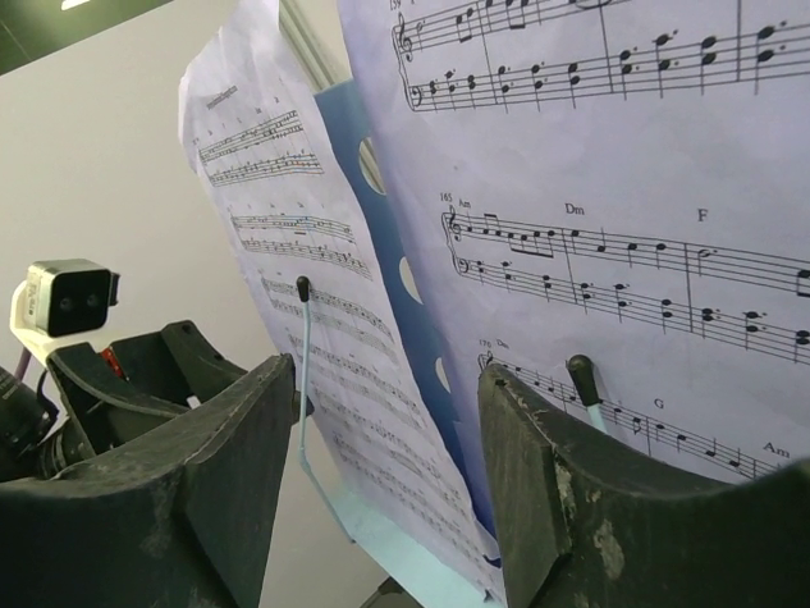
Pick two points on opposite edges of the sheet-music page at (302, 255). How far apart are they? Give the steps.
Actual span: about 29.1 cm
Endpoints: (215, 39), (417, 541)
Span in the image = sqrt((417 - 215)^2 + (541 - 39)^2) = 541 px
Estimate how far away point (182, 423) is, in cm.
9.7
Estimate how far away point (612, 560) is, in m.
0.058
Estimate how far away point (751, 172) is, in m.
0.093
